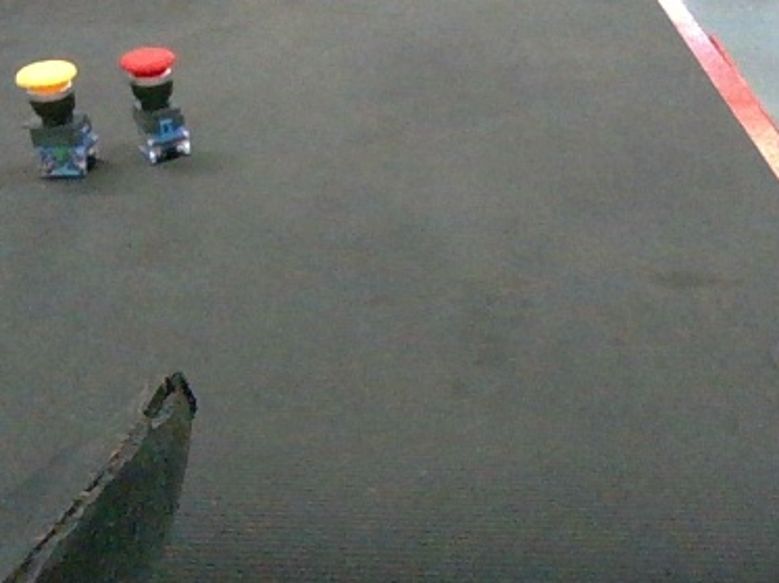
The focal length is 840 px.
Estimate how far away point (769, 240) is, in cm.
54.4
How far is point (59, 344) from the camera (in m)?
0.442
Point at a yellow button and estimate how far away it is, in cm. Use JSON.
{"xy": [44, 78], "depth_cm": 55.6}
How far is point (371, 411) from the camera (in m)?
0.404
